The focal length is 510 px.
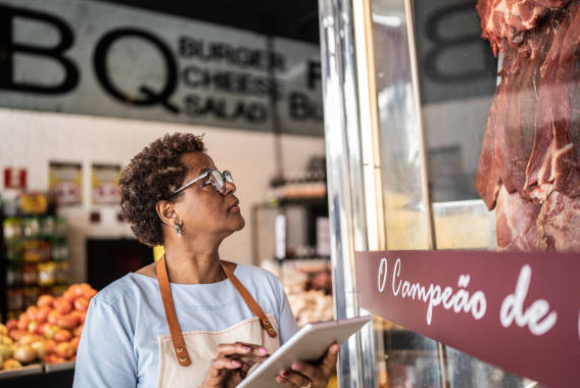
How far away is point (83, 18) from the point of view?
584cm

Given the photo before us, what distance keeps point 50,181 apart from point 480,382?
5369 millimetres

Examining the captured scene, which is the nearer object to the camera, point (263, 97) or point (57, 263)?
point (57, 263)

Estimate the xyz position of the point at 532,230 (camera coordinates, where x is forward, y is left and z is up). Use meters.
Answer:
(1.37, -0.64, -0.10)

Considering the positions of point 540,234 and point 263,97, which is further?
point 263,97

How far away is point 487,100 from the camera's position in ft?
5.50

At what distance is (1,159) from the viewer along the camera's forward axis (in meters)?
5.50

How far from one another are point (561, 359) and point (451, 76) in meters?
1.78

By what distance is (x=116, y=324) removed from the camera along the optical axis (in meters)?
1.45

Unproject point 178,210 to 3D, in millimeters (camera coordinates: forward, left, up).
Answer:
(1643, 357, -54)

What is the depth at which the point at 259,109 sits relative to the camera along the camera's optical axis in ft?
23.6

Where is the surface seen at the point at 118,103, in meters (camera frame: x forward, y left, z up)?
(6.05, 2.02, 1.07)

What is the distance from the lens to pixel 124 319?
1.47 m

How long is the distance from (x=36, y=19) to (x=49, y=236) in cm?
236

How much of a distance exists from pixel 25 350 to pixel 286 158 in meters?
5.21

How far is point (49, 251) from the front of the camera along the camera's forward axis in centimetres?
561

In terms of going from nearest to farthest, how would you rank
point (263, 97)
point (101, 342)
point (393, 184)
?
point (101, 342) < point (393, 184) < point (263, 97)

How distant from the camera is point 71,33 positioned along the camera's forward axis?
578 cm

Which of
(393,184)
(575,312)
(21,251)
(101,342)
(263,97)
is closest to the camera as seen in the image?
(575,312)

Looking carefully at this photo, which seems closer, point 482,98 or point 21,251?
point 482,98

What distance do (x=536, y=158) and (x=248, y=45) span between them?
19.9 ft

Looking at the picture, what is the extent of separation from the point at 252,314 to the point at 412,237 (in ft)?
2.53

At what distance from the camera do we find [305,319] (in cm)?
382
